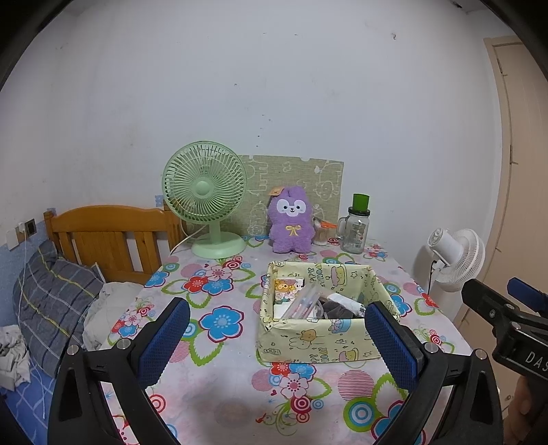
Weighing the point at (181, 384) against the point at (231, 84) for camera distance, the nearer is the point at (181, 384).
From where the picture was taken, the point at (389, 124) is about 62.0 centimetres away.
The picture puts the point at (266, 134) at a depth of 63.5 centimetres.
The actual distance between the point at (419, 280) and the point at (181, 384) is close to 109.2 centimetres.
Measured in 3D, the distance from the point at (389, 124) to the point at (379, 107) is 7.3 centimetres.
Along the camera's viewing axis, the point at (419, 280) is 88.7 centimetres out.
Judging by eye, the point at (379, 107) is 59.7 centimetres from the camera.
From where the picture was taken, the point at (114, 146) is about 59.2 centimetres away.
